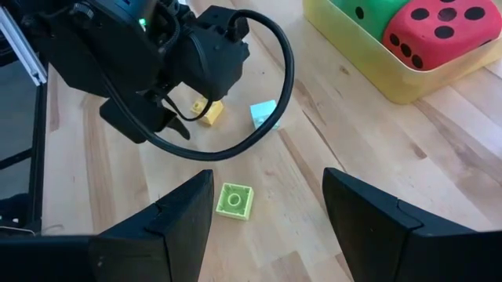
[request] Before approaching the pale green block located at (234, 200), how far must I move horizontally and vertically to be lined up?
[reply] Translate 2.6 centimetres left and 10.2 centimetres down.
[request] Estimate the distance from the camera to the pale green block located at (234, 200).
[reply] Looks like 27.3 centimetres.
